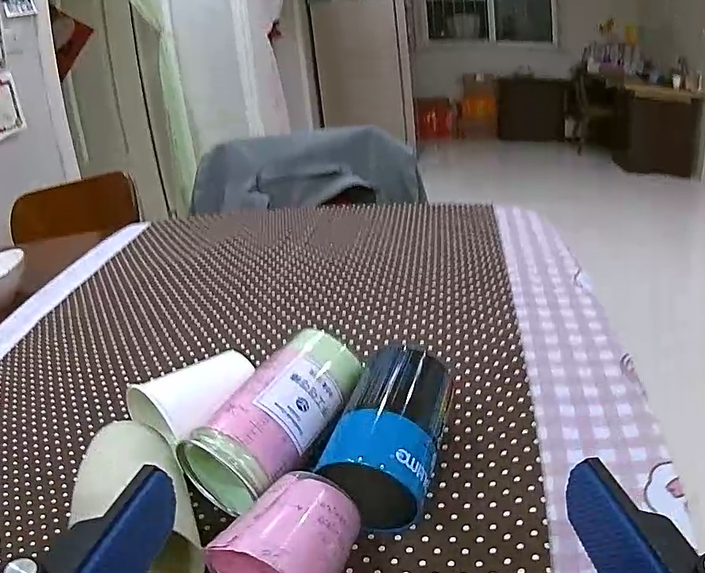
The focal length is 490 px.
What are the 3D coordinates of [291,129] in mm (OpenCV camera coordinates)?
(-396, -1017, 3039)

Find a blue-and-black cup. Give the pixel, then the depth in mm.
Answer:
[400,427], 267 mm

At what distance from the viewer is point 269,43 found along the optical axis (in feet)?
8.200

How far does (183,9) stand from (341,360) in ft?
7.941

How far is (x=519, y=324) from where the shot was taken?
0.449m

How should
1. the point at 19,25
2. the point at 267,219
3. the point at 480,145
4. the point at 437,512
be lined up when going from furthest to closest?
the point at 480,145 → the point at 19,25 → the point at 267,219 → the point at 437,512

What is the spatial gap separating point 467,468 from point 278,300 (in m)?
0.303

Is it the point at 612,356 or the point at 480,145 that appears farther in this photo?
the point at 480,145

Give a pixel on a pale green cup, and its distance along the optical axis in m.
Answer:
[114,474], 0.241 m

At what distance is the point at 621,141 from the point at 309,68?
255.6 cm

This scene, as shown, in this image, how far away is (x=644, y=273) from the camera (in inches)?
77.87

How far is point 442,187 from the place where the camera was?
3251 mm

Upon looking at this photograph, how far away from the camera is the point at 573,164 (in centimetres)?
364.7

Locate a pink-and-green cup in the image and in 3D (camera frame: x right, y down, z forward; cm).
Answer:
[281,419], at (-4.3, 8.0, 28.9)

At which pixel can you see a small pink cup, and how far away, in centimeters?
[289,546], 20.4 centimeters

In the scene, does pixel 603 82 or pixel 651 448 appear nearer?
pixel 651 448

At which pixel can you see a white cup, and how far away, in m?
(194,395), 0.318 m

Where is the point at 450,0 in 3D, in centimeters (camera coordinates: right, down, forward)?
(94.8, -291.9, 429.6)

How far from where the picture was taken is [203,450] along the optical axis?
286 millimetres

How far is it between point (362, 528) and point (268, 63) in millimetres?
2617

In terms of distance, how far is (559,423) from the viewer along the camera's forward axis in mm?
330

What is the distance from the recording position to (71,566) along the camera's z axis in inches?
2.58
